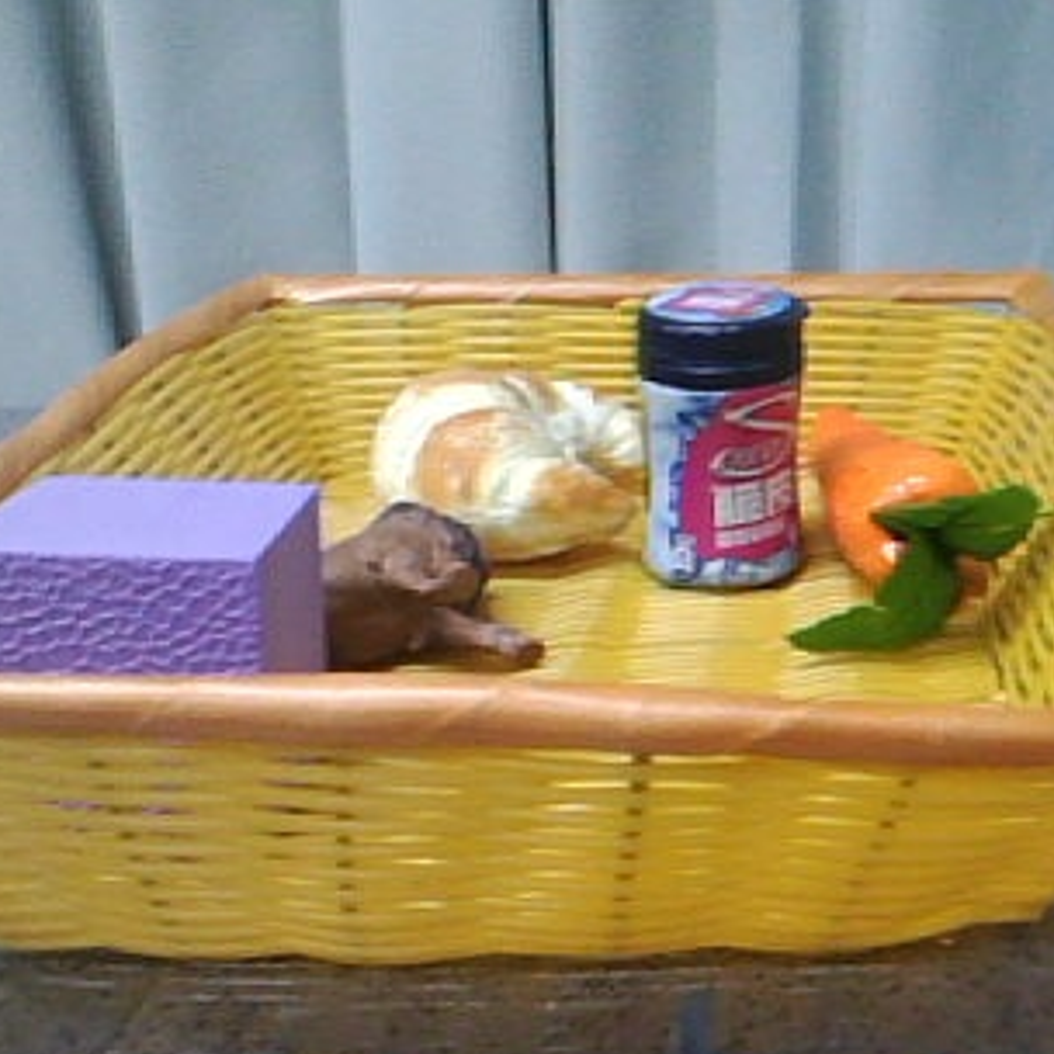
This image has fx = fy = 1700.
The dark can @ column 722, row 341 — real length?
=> 3.4 in
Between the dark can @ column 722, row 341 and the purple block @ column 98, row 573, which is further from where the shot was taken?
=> The dark can
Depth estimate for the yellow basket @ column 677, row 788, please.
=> 10.0 in
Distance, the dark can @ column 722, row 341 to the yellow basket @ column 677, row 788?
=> 9.3 in
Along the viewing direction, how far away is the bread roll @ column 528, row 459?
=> 19.7 in
